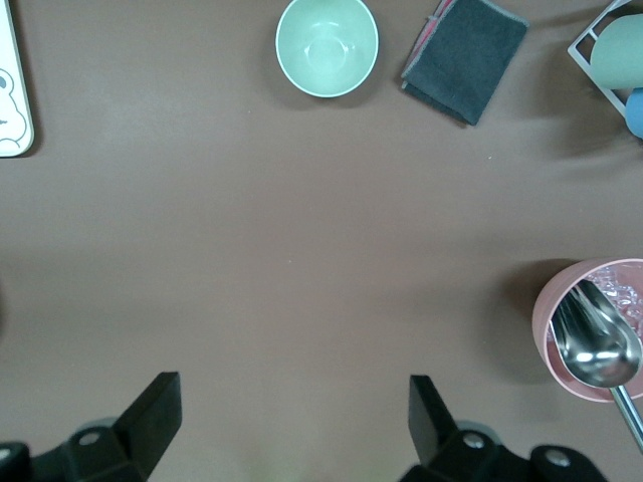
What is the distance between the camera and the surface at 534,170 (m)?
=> ~0.530m
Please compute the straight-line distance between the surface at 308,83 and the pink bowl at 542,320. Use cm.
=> ~42.9cm
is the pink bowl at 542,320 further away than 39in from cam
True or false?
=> False
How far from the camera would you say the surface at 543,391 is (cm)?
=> ~60.3cm
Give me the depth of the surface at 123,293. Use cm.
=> ~56.7cm
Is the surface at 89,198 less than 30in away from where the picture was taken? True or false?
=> True
